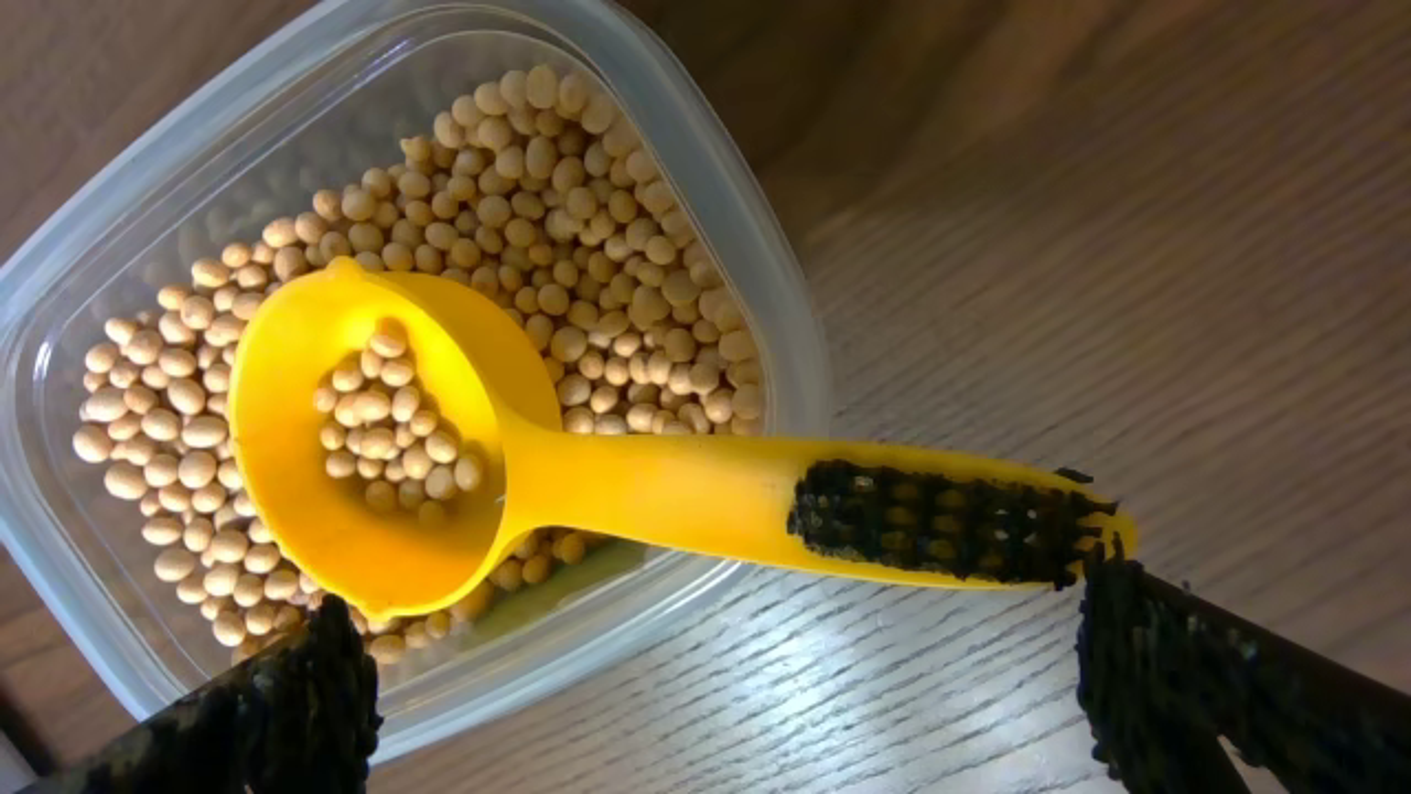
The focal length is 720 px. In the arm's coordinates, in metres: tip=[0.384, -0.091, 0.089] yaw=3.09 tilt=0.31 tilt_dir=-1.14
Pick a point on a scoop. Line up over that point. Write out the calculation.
Scoop: pixel (660, 497)
Spot straight below the gripper: (725, 566)
Gap right in the picture ≈ -0.011 m
Gap up in the picture ≈ 0.013 m
Picture right, in the arm's axes = (cos(yaw), sin(yaw)) = (cos(3.09), sin(3.09)) = (-0.999, 0.052)
Picture up, in the arm's axes = (-sin(yaw), cos(yaw)) = (-0.052, -0.999)
Move = gap right × picture right + gap up × picture up = -0.011 × (-0.999, 0.052) + 0.013 × (-0.052, -0.999) = (0.010, -0.014) m
Goal = tip + move = (0.384, -0.091) + (0.010, -0.014) = (0.394, -0.105) m
Distance to move = √(0.010² + (-0.014)²) = 0.017 m
Lined up before the move (within 0.02 m)? 0.017 < 0.02, so yes
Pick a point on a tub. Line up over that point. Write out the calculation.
Tub: pixel (759, 263)
Spot straight below the gripper: (725, 566)
Gap right in the picture ≈ 0.005 m
Gap up in the picture ≈ 0.052 m
Picture right, in the arm's axes = (cos(yaw), sin(yaw)) = (cos(3.09), sin(3.09)) = (-0.999, 0.052)
Picture up, in the arm's axes = (-sin(yaw), cos(yaw)) = (-0.052, -0.999)
Move = gap right × picture right + gap up × picture up = 0.005 × (-0.999, 0.052) + 0.052 × (-0.052, -0.999) = (-0.008, -0.052) m
Goal = tip + move = (0.384, -0.091) + (-0.008, -0.052) = (0.376, -0.143) m
Distance to move = √((-0.008)² + (-0.052)²) = 0.053 m
Lined up before the move (within 0.02 m)? 0.053 ≥ 0.02, so no
